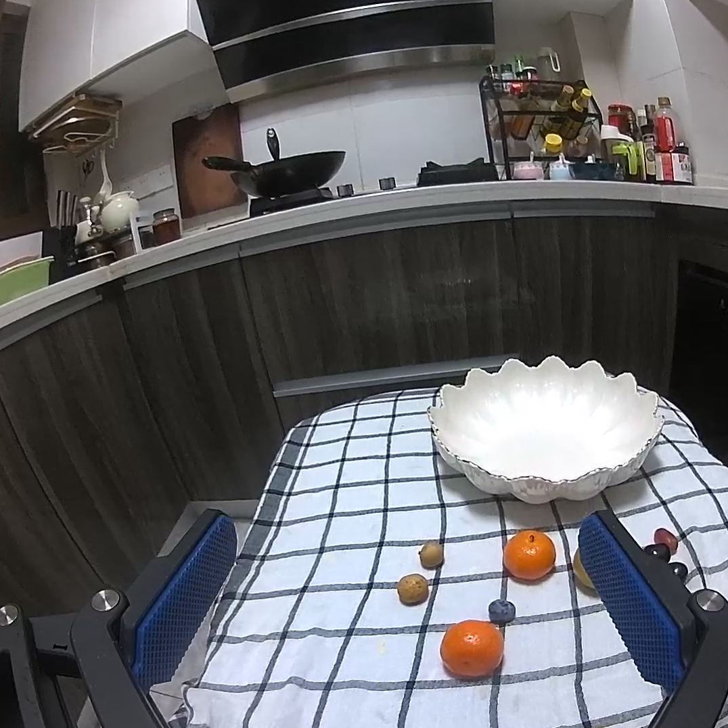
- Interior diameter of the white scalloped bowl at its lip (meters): 0.270 metres
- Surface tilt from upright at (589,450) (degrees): 87°
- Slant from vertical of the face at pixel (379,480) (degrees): 90°
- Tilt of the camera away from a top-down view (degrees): 70°
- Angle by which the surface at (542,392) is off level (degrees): 47°
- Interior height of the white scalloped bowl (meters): 0.061 metres
